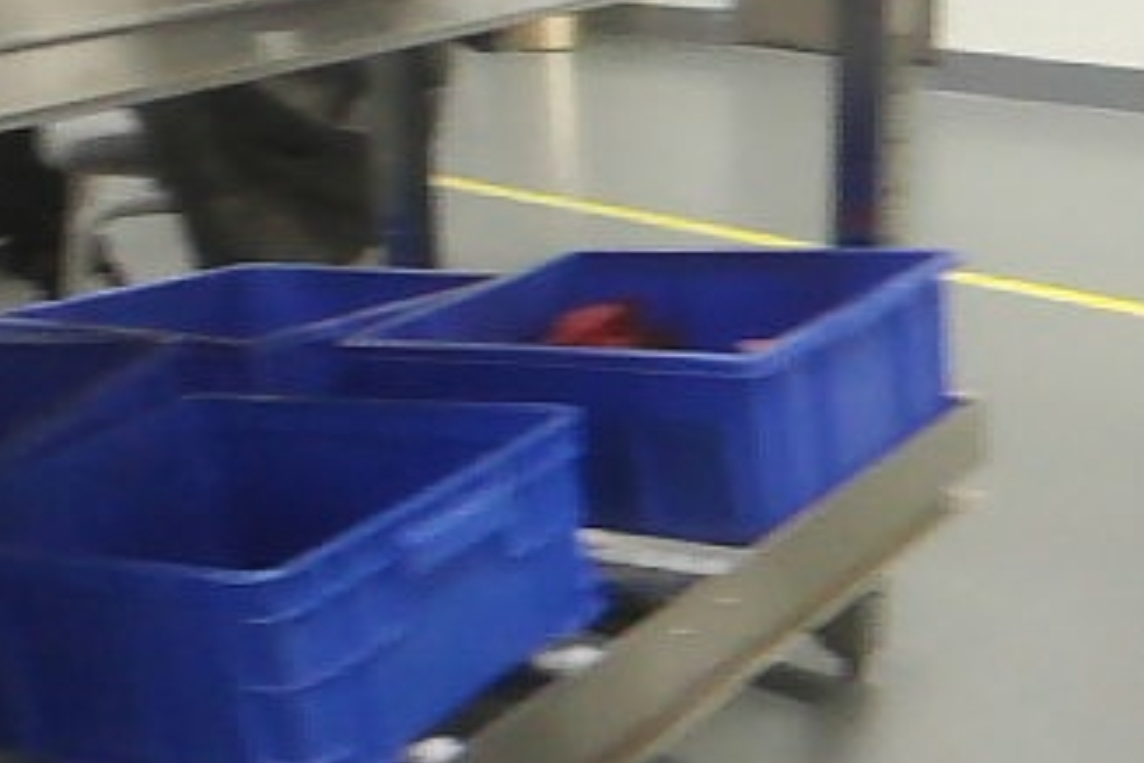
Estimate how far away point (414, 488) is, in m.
1.381
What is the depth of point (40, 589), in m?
1.174
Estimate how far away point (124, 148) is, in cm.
245.3
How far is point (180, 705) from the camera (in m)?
1.124
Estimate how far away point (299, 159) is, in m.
2.333
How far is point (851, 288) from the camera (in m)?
1.651
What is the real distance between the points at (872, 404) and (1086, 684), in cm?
50.7
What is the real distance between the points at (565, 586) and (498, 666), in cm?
8.6
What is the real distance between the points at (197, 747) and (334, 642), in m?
0.153
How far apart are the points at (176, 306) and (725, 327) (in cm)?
72.1
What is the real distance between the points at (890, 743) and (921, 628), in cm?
27.6
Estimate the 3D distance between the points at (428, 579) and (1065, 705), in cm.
88.0
